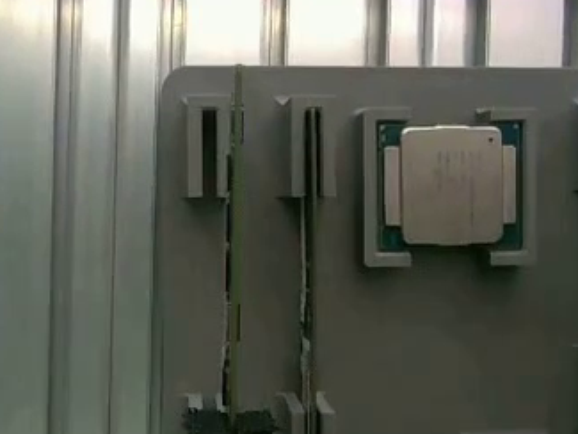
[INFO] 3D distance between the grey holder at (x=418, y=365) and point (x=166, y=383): 10 cm.
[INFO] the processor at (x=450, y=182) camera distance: 26 cm.
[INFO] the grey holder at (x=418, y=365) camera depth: 28 cm.
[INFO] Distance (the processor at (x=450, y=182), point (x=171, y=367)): 12 cm.
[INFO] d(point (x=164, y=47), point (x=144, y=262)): 8 cm.
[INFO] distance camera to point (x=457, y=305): 28 cm.
